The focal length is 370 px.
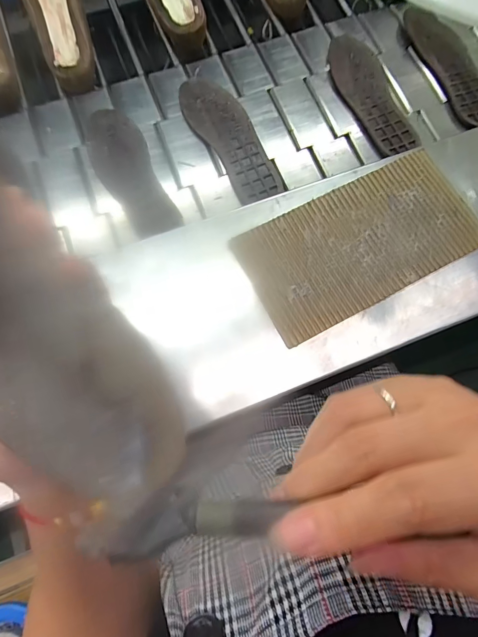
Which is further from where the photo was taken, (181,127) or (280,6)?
(280,6)

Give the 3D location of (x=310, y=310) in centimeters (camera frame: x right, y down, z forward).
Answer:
(8.8, -1.0, 46.0)

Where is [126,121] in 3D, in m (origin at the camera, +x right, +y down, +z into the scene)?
(-0.173, -0.301, 0.574)

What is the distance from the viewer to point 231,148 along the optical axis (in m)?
0.57

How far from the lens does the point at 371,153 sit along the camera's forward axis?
568 mm

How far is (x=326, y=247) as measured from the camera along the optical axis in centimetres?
48.4

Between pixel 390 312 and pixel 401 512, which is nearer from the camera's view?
pixel 401 512

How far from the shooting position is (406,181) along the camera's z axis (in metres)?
0.51

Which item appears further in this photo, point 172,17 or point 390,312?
point 172,17

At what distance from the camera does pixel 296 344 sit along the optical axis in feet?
1.47

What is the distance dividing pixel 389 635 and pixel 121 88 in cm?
73.2

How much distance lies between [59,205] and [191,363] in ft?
1.03

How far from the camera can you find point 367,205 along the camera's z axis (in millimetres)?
498

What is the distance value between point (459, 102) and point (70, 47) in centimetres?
61.7

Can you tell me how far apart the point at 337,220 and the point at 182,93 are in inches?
13.11

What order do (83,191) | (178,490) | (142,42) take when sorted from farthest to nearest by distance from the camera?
(142,42)
(83,191)
(178,490)

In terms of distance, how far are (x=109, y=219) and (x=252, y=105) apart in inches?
11.51

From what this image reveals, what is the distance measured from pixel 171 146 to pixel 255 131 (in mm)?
131

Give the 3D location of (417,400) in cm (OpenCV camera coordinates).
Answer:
(7.2, 3.3, 15.1)

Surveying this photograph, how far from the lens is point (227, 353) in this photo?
0.45 meters

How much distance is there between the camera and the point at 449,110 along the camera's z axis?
600 mm

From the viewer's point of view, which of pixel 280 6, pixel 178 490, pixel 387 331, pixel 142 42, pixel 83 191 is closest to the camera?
pixel 178 490

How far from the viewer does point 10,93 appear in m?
0.59
